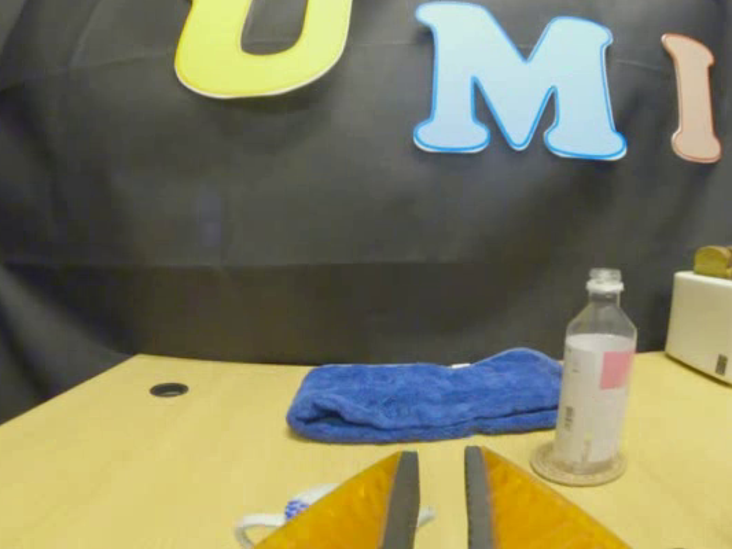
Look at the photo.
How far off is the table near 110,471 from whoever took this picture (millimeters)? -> 336mm
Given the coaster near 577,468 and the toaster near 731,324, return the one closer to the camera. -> The coaster
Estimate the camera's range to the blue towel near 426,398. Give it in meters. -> 0.486m
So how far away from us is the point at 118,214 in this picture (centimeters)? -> 64.7cm
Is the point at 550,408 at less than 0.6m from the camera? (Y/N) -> Y
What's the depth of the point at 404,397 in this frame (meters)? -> 0.487m
